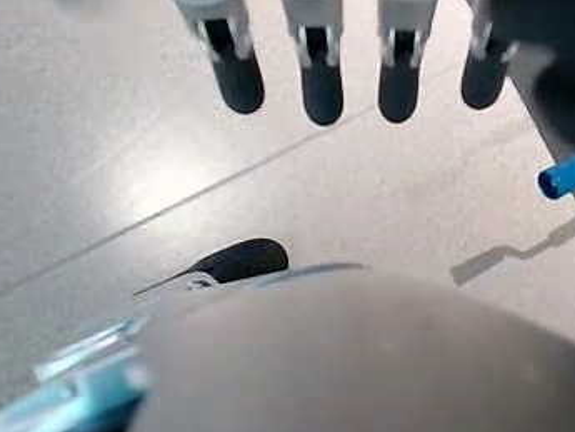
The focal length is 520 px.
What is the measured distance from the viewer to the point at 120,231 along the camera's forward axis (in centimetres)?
64.9

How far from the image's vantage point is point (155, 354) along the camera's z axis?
185 millimetres

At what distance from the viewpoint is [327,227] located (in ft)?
2.118

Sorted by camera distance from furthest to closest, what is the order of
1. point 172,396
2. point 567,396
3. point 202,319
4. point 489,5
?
point 202,319 > point 172,396 > point 567,396 > point 489,5

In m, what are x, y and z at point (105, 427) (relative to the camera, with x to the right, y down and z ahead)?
(-0.049, 0.058, 0.148)

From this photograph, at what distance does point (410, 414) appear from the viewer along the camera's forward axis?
125mm

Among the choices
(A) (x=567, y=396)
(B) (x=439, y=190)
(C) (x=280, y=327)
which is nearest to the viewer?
(A) (x=567, y=396)

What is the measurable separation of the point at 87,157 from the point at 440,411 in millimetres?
612

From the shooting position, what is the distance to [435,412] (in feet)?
0.406

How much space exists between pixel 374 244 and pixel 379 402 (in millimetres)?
517

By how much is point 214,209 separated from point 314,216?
0.383ft

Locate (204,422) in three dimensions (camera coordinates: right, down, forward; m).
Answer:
(-0.022, 0.055, 0.140)

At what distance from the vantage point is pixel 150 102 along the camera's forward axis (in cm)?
68.1

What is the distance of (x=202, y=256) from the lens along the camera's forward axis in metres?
0.643

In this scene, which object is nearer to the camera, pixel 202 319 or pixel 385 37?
pixel 385 37

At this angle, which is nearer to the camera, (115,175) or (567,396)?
(567,396)

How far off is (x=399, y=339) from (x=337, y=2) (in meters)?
0.102

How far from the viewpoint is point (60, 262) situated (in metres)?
0.642

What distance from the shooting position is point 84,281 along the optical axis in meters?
0.636

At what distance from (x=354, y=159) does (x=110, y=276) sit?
0.315 meters

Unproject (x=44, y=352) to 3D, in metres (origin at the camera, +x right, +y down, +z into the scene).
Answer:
(-0.263, 0.154, 0.621)

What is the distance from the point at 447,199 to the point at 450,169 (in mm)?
40

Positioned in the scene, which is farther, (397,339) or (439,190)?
(439,190)
